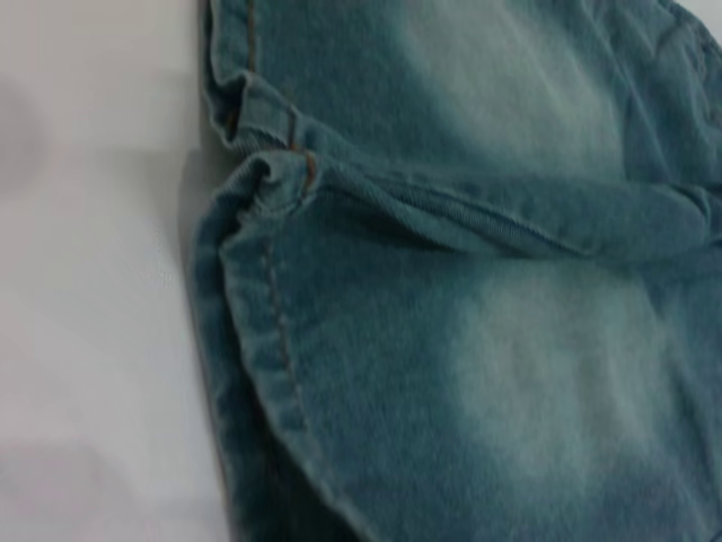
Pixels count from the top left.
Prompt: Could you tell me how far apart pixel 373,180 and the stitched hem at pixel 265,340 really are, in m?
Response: 0.056 metres

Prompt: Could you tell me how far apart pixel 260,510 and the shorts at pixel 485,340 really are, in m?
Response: 0.106 metres

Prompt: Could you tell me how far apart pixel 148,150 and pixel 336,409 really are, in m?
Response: 0.087 metres

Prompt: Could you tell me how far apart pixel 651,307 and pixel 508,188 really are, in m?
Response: 0.150 metres

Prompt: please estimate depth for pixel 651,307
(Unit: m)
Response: 0.337 metres

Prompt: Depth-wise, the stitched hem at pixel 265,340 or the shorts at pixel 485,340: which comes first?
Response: the stitched hem

